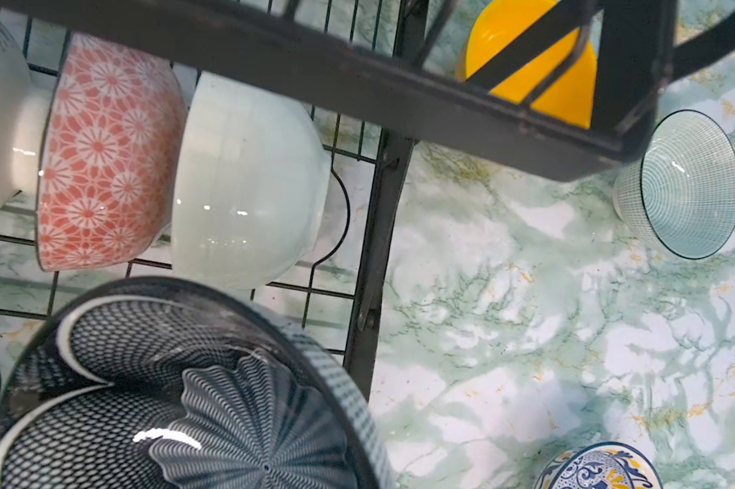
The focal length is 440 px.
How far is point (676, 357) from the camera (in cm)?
43.9
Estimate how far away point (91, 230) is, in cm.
19.3
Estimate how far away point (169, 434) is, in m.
0.148
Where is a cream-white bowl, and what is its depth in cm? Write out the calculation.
Position in the image: (254, 170)
Opposite edges: (177, 173), (323, 205)
Apparent span = √((323 - 177)² + (205 - 173)²) = 149 px
Real span ≈ 7.2 cm
Distance from the camera = focal length · real span / apparent span = 440 · 7.2 / 149 = 21.3 cm
